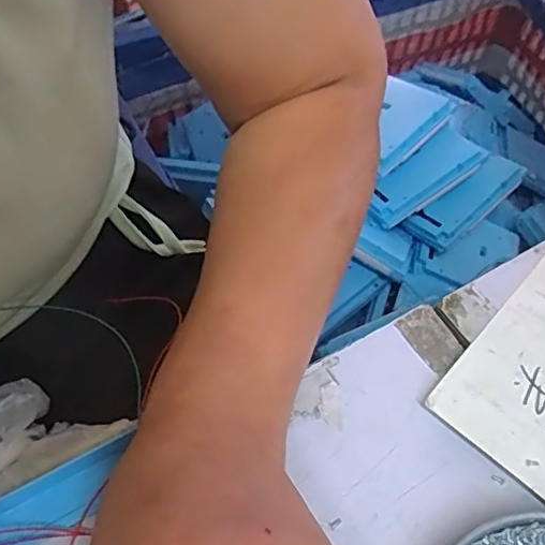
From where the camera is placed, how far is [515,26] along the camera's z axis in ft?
3.95

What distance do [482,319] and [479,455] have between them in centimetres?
8.2

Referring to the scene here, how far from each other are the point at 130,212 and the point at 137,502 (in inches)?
10.13

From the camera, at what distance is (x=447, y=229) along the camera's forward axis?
793 mm

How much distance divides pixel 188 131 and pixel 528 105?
0.72m

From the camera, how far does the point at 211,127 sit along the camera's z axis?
89.7cm

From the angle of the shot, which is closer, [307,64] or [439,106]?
[307,64]

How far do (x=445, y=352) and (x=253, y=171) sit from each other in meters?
0.15

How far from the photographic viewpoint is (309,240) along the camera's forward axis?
11.30 inches

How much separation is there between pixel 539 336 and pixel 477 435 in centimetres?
7.9

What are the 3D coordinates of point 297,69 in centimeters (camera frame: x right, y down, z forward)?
(1.3, -9.2, 29.9)

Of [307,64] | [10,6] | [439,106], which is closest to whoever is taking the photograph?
[10,6]

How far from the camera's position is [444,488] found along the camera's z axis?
0.30 m

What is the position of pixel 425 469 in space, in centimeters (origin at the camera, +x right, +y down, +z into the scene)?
(8.0, 10.4, 30.4)

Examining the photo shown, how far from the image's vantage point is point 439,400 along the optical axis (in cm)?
31.5

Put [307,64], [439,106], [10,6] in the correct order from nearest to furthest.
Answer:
[10,6]
[307,64]
[439,106]

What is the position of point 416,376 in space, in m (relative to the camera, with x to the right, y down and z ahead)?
(0.082, 0.060, 0.337)

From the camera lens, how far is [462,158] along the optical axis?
0.81 m

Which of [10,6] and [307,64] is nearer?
[10,6]

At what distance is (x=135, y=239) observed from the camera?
0.42 meters

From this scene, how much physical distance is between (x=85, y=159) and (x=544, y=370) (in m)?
0.26

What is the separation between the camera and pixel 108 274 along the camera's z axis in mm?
414

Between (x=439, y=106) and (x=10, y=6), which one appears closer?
(x=10, y=6)
